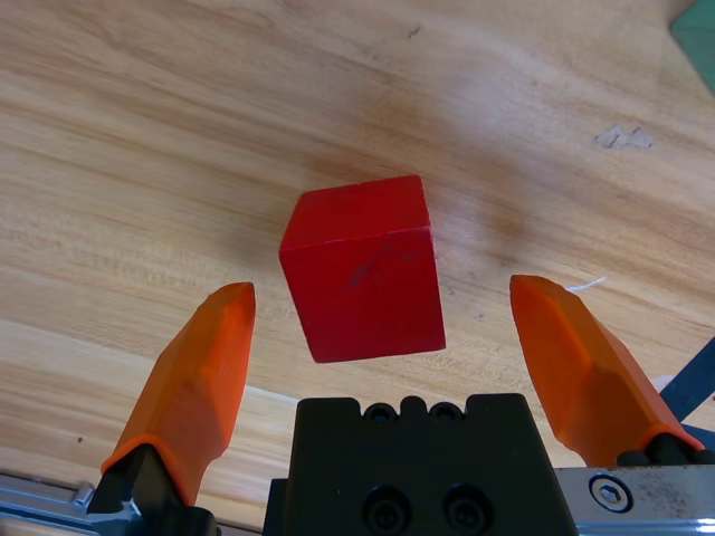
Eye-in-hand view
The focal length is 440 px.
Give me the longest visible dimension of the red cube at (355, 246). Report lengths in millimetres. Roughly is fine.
53 mm

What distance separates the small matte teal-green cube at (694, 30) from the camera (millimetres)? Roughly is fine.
117 mm

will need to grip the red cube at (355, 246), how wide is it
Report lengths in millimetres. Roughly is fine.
37 mm

